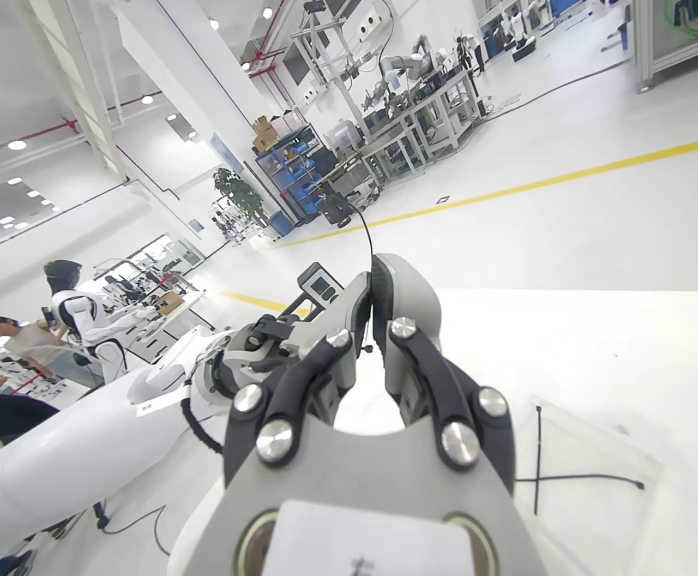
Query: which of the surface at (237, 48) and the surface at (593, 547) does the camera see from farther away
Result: the surface at (237, 48)
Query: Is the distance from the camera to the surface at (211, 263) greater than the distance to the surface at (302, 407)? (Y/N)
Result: Y
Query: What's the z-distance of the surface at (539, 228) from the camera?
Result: 151 cm
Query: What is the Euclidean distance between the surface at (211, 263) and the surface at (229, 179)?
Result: 200 cm
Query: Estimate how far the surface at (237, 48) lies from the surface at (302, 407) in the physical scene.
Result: 759 cm
